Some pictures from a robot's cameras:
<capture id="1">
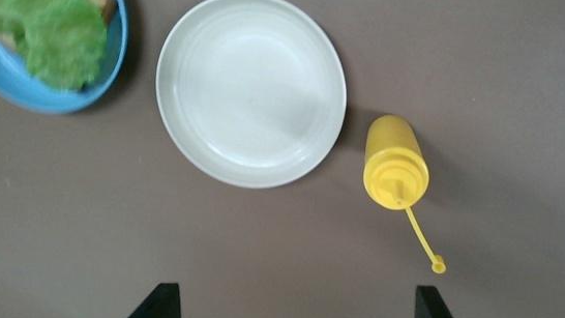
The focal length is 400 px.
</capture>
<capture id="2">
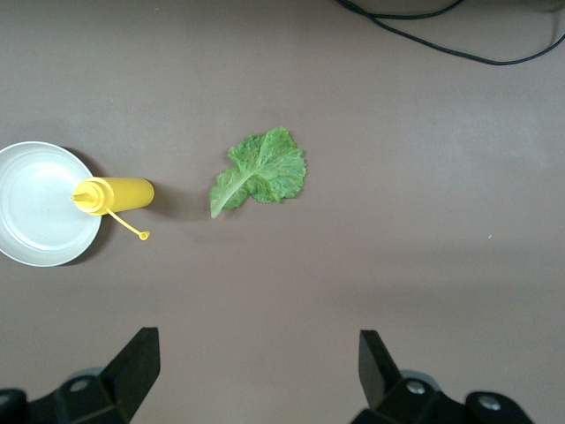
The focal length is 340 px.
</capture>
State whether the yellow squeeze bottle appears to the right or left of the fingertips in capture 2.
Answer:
left
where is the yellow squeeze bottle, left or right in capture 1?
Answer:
right
